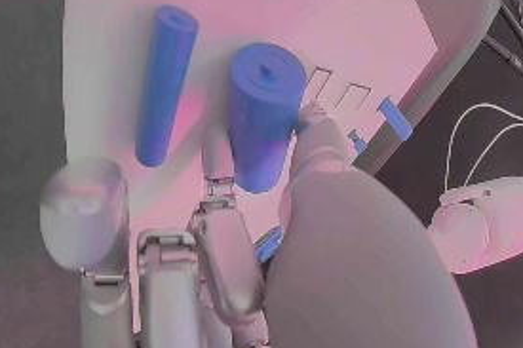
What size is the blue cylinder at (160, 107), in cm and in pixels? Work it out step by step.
True size ≈ 4.9 cm
Edges: (150, 166), (179, 7)
Size in pixels = √((179 − 150)² + (166 − 7)²) = 162 px
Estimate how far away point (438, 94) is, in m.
0.573
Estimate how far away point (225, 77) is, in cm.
11.0
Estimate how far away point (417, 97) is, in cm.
42.3
